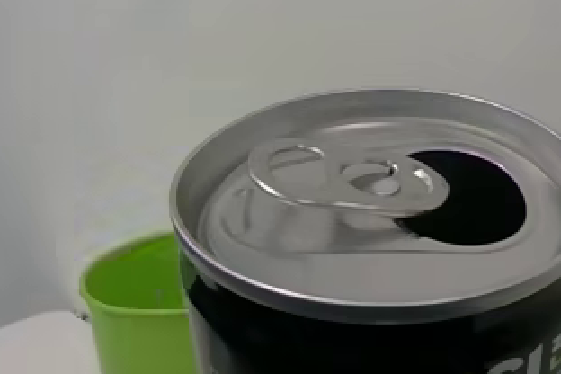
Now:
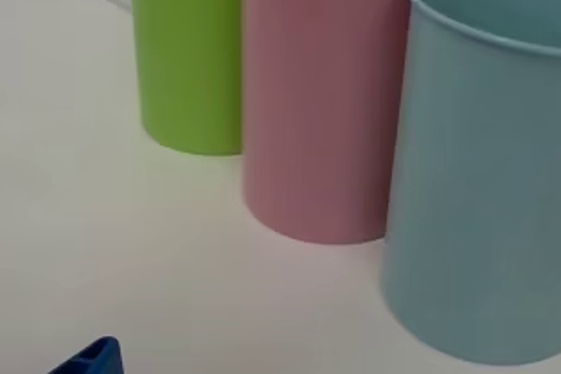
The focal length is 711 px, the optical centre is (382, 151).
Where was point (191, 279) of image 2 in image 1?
out of view
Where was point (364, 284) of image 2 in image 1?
out of view
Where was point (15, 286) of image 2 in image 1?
out of view
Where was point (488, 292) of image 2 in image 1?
out of view
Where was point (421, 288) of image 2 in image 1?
out of view
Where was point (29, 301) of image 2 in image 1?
out of view
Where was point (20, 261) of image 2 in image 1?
out of view
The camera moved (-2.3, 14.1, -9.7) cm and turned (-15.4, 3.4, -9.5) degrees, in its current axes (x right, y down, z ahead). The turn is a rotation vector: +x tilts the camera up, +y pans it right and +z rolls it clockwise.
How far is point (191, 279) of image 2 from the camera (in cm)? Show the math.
Same point in image 1: out of view, so can't triangulate
Depth: about 50.3 cm
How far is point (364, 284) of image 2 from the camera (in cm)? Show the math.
Same point in image 1: out of view, so can't triangulate
Depth: about 52.1 cm
